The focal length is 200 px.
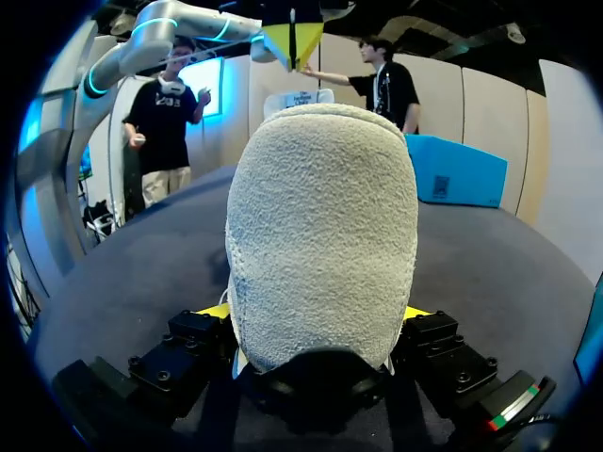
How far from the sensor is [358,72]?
1306 mm

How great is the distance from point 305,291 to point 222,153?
205.7 centimetres

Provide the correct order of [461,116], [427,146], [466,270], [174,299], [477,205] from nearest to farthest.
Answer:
[174,299] < [466,270] < [427,146] < [477,205] < [461,116]

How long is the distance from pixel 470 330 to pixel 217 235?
292 millimetres

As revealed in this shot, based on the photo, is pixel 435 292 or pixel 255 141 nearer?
pixel 255 141

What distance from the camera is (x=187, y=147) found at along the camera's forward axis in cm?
153.5

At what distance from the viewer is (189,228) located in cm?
25.8

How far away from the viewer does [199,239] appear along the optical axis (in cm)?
22.9

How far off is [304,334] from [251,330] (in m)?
0.020

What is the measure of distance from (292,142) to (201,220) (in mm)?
285

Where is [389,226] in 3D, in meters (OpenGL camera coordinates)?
(0.024, 0.002, -0.061)

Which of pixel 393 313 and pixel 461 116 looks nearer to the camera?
pixel 393 313

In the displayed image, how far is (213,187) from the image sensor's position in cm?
47.7

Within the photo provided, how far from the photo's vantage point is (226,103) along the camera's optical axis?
1.500 m

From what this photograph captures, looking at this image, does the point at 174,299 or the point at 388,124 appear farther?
the point at 174,299

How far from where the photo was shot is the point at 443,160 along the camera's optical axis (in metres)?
0.326

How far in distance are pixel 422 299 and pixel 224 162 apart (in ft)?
6.701

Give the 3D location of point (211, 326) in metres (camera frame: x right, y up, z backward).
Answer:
(-0.041, -0.038, -0.065)

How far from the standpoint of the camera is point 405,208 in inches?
2.47

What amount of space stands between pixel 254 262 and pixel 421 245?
22.1 centimetres

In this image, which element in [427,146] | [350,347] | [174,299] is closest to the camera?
[350,347]

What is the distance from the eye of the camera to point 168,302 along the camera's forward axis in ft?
0.426

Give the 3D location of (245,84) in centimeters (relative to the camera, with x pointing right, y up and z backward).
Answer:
(-67.5, 145.0, -146.6)
